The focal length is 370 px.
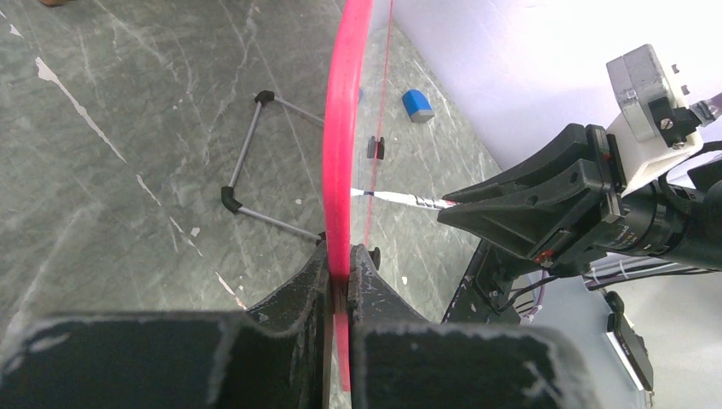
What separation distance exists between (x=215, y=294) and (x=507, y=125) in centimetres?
68.1

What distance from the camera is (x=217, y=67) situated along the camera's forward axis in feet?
1.26

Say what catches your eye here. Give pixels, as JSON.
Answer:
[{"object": "thin wire stand", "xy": [244, 149]}]

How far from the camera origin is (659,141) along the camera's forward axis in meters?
0.21

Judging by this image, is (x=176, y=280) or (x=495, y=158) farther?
(x=495, y=158)

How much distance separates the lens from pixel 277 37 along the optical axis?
1.528 ft

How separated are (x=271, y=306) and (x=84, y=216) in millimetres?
246

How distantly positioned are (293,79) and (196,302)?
11.43 inches

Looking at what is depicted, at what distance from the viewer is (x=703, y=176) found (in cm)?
28.2

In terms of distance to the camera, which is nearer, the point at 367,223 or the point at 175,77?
the point at 175,77

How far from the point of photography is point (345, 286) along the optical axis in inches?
3.77

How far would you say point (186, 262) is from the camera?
28.8 centimetres

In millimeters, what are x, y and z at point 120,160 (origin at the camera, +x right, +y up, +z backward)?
(-188, 36, -286)

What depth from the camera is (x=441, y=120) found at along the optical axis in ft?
2.19

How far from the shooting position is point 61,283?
0.768 feet

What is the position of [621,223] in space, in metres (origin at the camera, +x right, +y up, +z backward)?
(0.181, -0.012, -0.251)

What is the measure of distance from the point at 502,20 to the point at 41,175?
2.382 feet

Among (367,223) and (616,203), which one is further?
(367,223)
